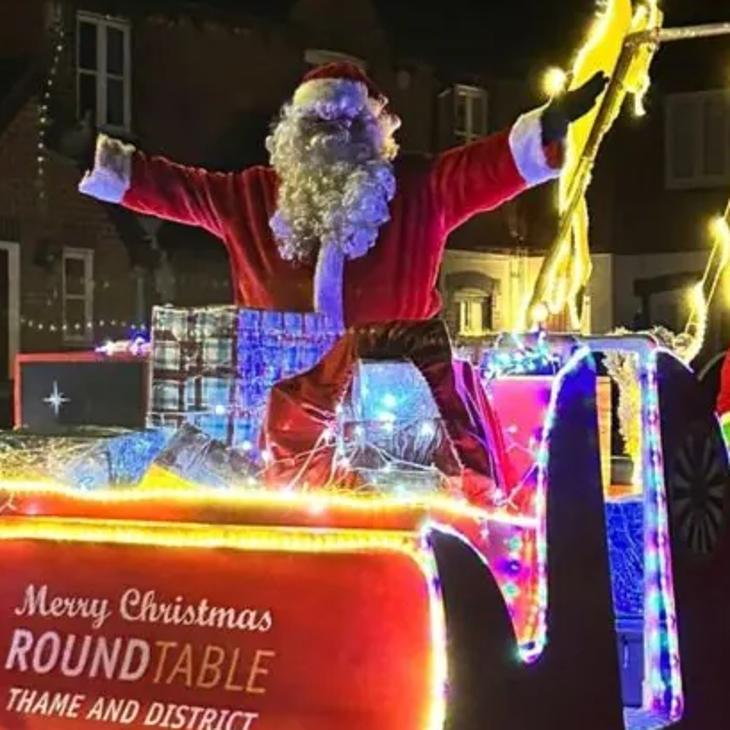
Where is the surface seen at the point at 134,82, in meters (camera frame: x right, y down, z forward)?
(-2.86, -3.50, 23.13)

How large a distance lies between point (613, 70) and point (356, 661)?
362 cm

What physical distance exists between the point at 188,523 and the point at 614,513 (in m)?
1.69

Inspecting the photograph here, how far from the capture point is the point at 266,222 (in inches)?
244

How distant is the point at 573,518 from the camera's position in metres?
4.61

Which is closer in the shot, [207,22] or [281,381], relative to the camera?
[281,381]

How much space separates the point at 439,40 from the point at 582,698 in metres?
23.5

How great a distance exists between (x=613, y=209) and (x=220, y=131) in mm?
7945

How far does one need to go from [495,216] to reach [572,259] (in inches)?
777

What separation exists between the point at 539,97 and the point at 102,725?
85.6 feet

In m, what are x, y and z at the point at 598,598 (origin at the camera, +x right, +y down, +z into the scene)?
(0.59, 0.59, 4.72)

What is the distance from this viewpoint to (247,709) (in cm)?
440

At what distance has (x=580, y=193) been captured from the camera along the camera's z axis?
23.3 ft

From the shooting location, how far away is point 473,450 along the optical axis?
16.4 ft

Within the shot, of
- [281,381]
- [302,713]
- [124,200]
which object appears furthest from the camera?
[124,200]

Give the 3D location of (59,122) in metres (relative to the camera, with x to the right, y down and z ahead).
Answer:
(-1.01, -0.80, 6.15)

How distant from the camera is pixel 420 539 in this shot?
4103mm

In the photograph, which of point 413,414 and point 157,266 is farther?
point 157,266

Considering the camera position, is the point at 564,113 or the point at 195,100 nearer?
the point at 564,113

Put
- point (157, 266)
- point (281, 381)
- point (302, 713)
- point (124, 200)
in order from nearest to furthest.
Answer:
point (302, 713) → point (281, 381) → point (124, 200) → point (157, 266)

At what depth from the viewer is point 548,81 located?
289 inches

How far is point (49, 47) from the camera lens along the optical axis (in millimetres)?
22121

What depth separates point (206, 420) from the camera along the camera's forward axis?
17.9 feet
